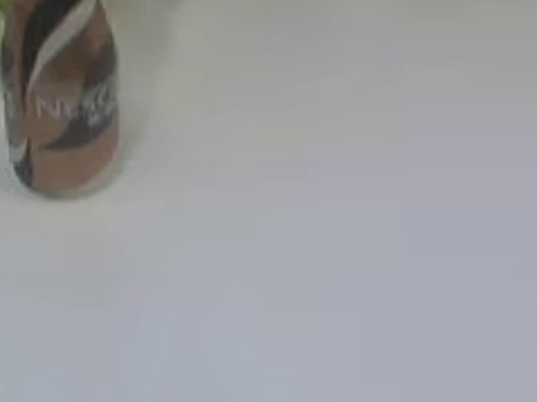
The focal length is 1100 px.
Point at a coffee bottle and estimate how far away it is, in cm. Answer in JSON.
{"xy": [57, 48], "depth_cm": 50.1}
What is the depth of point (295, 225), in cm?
54.9
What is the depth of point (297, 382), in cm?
47.9
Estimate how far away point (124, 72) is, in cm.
64.1
